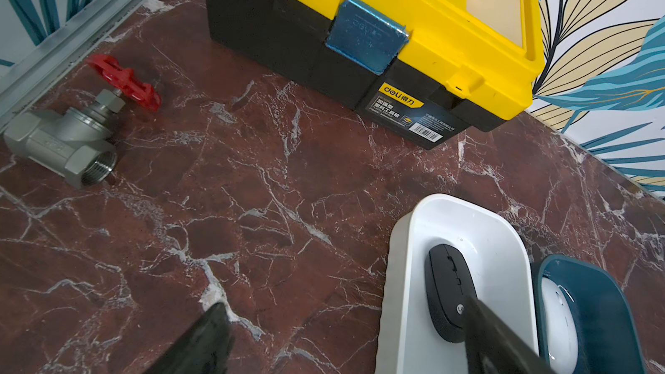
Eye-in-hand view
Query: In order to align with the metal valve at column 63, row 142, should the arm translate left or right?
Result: left
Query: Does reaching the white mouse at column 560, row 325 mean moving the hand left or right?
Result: It's right for the white mouse at column 560, row 325.
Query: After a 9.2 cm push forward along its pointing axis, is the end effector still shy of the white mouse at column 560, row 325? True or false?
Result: True
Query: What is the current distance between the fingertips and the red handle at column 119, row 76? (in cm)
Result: I estimate 26.6 cm.
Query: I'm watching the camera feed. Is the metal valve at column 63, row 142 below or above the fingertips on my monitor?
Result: In the picture, the metal valve at column 63, row 142 is above the fingertips.
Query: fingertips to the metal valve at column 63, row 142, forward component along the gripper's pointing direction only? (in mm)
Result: Close to 145 mm.
